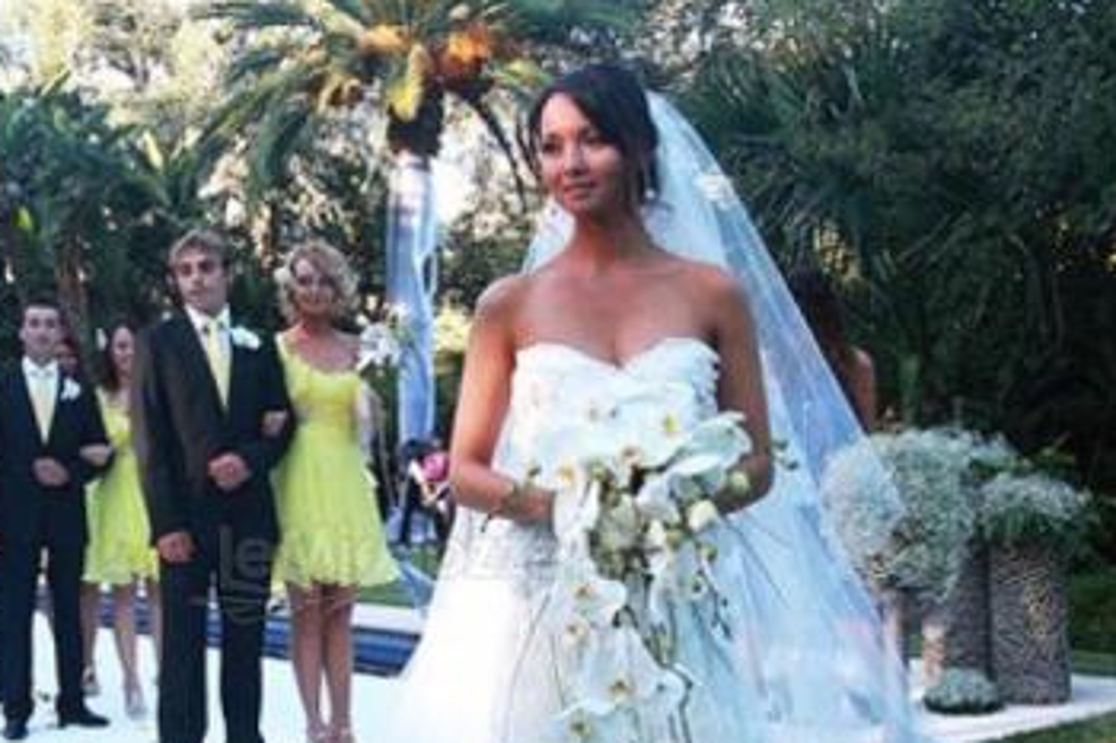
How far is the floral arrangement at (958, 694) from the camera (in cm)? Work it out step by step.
Endpoints: (923, 698), (1001, 698)
Actual size ~ 37.2 cm
Apparent size = 1001 - 923 = 78 px
Focal length ~ 1560 px
Distance = focal length * actual size / apparent size = 1560 * 37.2 / 78 = 744.0 cm
